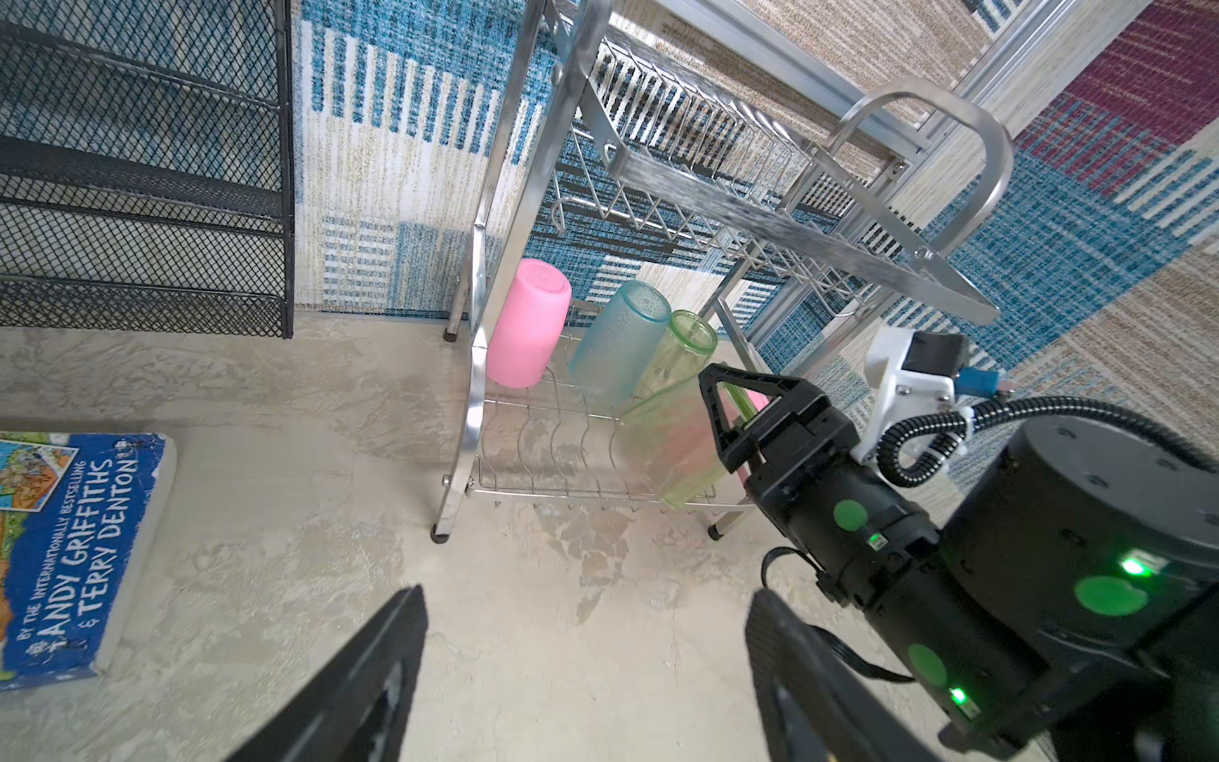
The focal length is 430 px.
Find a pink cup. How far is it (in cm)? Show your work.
Pixel: (531, 319)
Edge pixels: (507, 386), (552, 265)
Apparent size = √((552 − 507)² + (386 − 265)²) = 129 px
Real size ≈ 11.9 cm
Distance = focal length × real size / apparent size = 430 × 11.9 / 129 = 39.7 cm
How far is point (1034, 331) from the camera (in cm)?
54.9
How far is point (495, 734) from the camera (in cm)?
30.0
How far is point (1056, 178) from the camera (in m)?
0.53
